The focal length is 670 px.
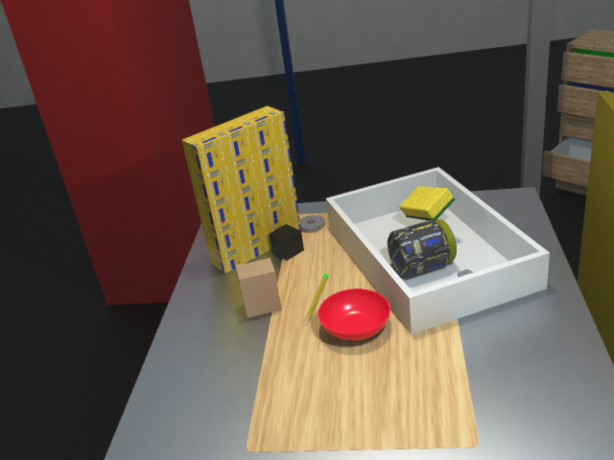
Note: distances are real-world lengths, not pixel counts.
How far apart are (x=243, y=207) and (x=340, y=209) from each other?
0.193m

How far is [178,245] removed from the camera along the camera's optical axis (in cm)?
236.6

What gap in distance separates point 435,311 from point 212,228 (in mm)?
452

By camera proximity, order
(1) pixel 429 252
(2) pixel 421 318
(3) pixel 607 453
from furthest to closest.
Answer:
(1) pixel 429 252 → (2) pixel 421 318 → (3) pixel 607 453

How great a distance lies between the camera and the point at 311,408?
989mm

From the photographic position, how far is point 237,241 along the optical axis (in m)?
1.313

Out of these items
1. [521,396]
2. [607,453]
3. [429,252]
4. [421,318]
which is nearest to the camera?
[607,453]

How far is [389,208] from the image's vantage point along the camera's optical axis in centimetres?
143.0

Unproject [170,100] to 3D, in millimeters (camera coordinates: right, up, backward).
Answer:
(-485, 461, -2373)

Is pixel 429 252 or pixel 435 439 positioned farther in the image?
pixel 429 252

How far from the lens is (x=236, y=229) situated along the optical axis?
130.1 cm

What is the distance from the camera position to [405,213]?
4.348 feet

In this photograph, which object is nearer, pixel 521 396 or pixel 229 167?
pixel 521 396

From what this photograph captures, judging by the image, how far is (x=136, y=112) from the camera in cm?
206.3

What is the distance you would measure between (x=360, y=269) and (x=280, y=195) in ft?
0.731

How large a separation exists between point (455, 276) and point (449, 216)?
0.215m

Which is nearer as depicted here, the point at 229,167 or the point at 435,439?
the point at 435,439

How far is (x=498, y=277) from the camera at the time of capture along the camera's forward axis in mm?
1108

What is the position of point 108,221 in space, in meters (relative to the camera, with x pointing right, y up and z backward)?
(-0.676, 0.028, -2.284)

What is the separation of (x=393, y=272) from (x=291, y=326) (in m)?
0.200

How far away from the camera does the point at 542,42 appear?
222.5 centimetres

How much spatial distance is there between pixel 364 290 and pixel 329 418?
0.263 meters

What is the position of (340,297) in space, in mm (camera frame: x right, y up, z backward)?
(58, -118, -1165)
